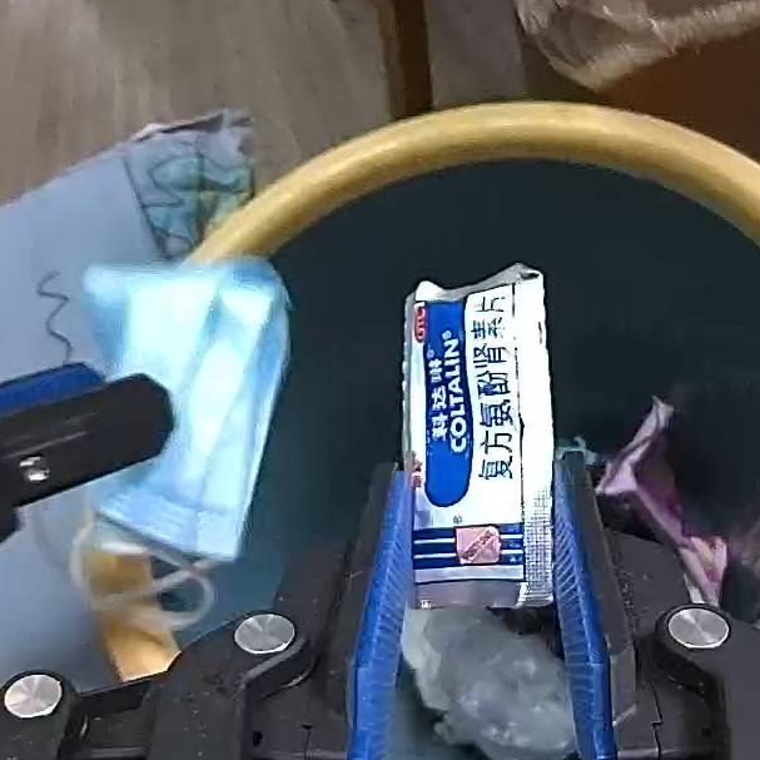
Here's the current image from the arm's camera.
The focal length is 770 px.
Tell me the width of the COLTALIN sachet near (476, 446) in the real world. No need to be exact. 1 in
Okay, and how long is the COLTALIN sachet near (476, 446)? No need to be exact. 2 in
Which one is more in the foreground, the purple wrapper near (639, 476) or the COLTALIN sachet near (476, 446)? the COLTALIN sachet
